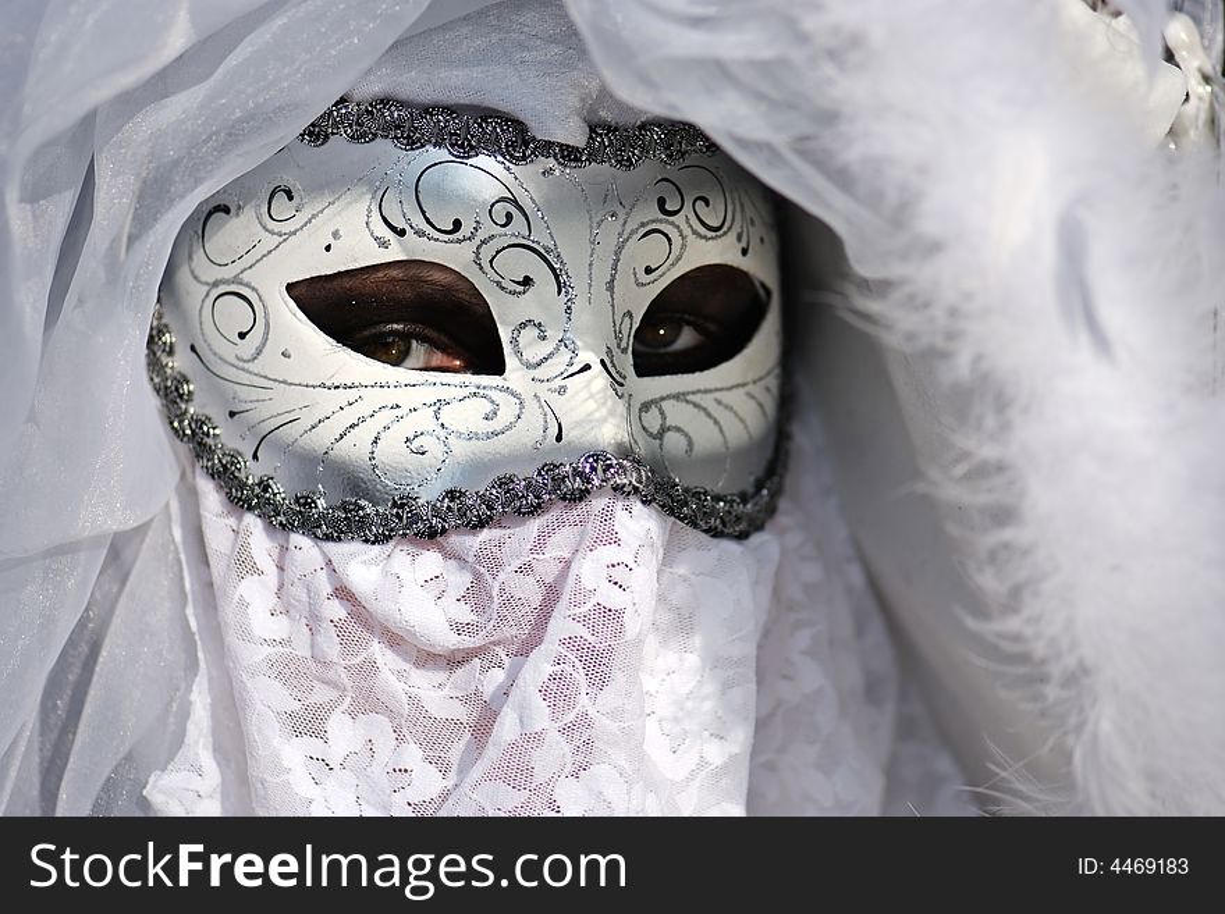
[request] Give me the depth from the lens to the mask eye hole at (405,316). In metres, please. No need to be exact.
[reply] about 0.52 m
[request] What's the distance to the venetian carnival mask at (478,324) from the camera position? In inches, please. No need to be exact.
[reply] about 20 in
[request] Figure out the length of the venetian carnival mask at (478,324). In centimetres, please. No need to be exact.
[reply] about 16 cm
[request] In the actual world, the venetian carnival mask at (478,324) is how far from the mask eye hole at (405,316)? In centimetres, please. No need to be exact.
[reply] about 2 cm
